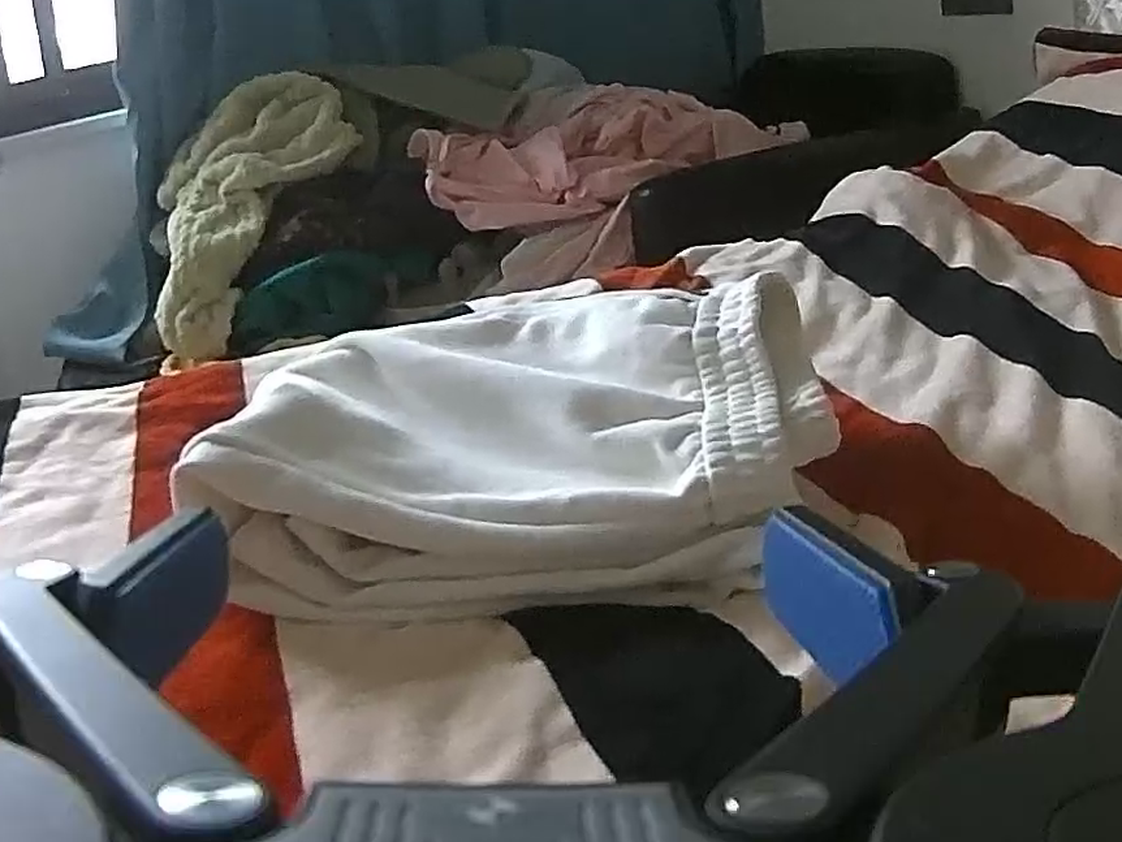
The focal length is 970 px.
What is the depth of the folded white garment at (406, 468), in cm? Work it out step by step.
True span ≈ 32.7 cm
Edge pixels: (172, 492), (836, 425)
Apparent span = √((836 − 172)² + (492 − 425)²) = 667 px
Distance = focal length × true span / apparent span = 970 × 32.7 / 667 = 47.6 cm
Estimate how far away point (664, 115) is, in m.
1.603
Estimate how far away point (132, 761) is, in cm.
6.1
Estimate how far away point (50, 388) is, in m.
1.765
